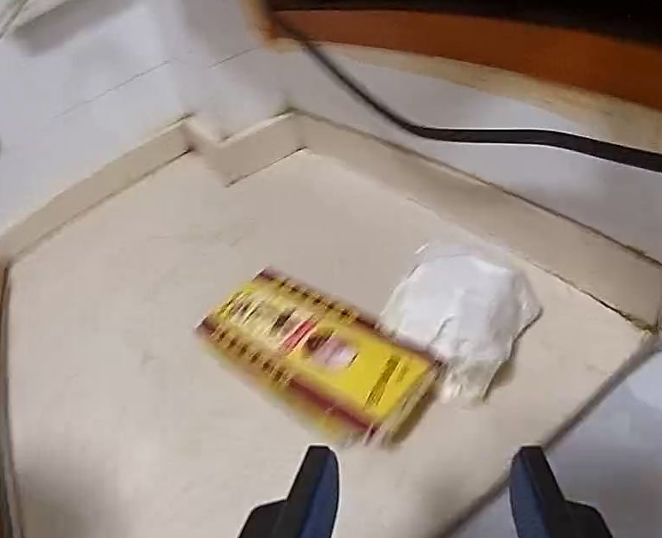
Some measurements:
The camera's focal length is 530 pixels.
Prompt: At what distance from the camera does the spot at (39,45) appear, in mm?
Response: 487 millimetres.

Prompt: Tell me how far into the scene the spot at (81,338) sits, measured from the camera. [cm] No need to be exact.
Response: 37 centimetres.

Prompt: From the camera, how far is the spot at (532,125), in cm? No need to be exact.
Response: 24 centimetres.

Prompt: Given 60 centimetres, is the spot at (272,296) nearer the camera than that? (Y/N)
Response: Y.

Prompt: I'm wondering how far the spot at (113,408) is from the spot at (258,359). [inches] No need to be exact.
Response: 5 inches.

